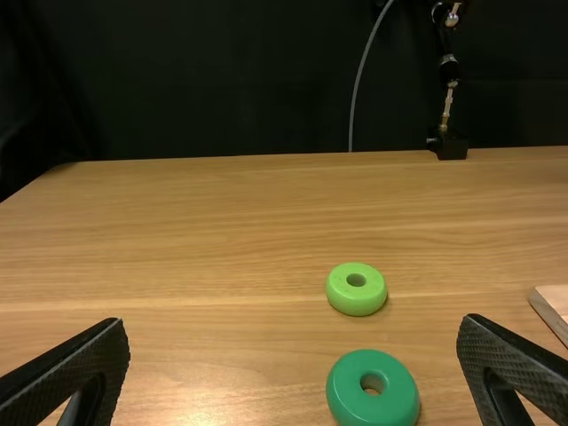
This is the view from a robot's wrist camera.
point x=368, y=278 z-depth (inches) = 11.9
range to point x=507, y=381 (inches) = 2.5
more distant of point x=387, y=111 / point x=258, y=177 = point x=387, y=111
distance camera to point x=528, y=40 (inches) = 24.6
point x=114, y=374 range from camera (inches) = 2.9
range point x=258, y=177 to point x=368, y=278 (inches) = 11.1
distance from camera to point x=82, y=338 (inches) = 2.8
